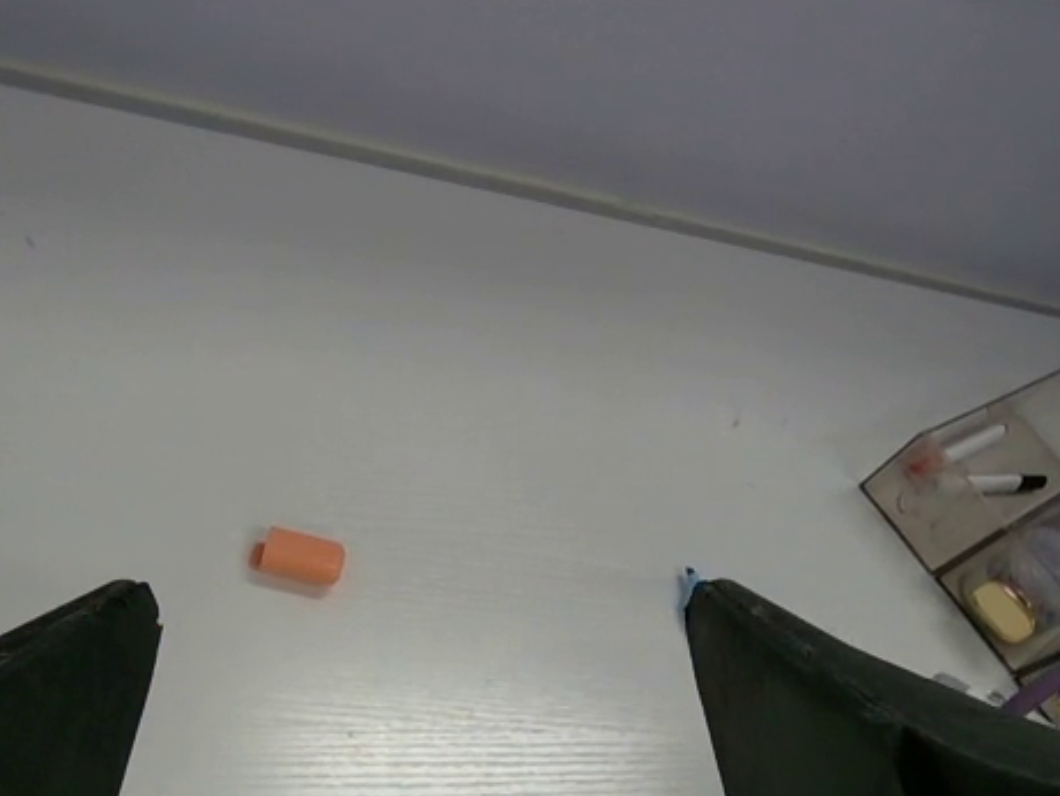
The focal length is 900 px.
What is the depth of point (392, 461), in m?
0.510
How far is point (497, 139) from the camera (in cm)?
66.9
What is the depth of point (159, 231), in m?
0.543
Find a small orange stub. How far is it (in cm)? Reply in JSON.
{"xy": [297, 555], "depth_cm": 44.2}
